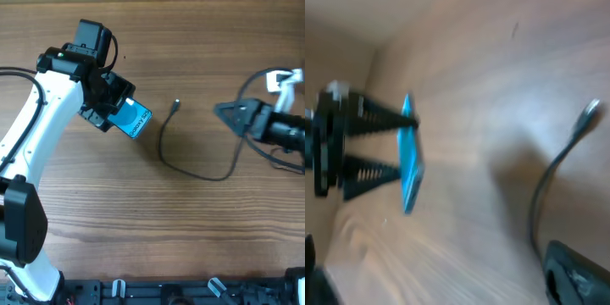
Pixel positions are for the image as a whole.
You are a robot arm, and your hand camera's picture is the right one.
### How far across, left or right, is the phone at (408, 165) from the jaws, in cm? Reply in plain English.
Relative to the jaws, the side-to-side position of the phone at (408, 165) is 2.1 cm left.

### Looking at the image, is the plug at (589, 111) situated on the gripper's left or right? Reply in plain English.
The lateral correction needed for the plug at (589, 111) is to the right.

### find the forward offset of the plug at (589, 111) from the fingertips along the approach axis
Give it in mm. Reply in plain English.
The fingertips would come level with the plug at (589, 111) after a forward move of 199 mm.

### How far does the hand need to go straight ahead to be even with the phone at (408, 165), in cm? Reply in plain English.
Along where the gripper points, the separation between its tips and the phone at (408, 165) is 16.5 cm.

